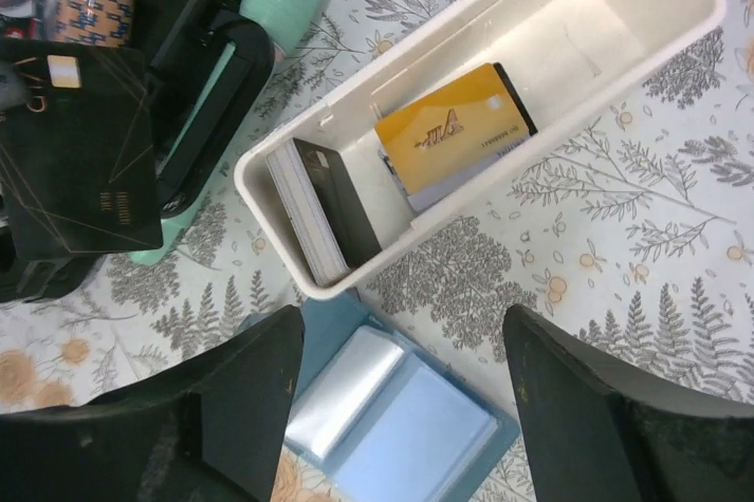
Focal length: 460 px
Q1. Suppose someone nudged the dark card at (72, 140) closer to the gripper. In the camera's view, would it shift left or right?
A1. right

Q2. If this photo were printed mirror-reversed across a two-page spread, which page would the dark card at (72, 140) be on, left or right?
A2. right

